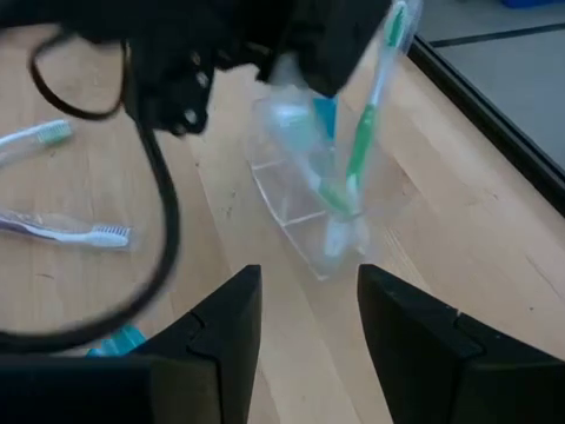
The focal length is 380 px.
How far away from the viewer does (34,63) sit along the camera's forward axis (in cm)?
42.1

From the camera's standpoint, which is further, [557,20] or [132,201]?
[557,20]

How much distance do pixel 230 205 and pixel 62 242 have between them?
0.439ft

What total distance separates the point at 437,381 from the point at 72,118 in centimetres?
40.9

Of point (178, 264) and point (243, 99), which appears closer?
point (178, 264)

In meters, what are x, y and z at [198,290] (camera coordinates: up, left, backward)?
(-0.057, 0.062, -0.276)

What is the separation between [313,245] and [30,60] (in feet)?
1.282

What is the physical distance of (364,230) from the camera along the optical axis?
32.1 centimetres

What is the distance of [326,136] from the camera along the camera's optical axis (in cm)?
29.8

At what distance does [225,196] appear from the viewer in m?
0.331

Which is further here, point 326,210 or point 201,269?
point 326,210

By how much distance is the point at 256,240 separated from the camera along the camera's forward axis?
0.306 m

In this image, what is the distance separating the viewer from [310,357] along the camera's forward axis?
25.5 centimetres

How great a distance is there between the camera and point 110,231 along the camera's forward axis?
28.7 cm

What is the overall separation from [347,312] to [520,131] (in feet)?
0.883

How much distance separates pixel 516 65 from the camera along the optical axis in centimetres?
213.8

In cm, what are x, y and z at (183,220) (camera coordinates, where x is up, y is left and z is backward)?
(-0.7, 8.2, -31.2)

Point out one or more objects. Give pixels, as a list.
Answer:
- clear holder (308,201)
